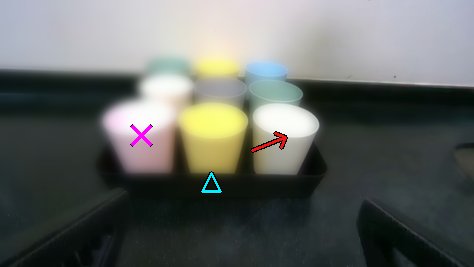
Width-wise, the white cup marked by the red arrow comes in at 6 cm.
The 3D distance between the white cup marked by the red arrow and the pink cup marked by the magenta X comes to 14 cm.
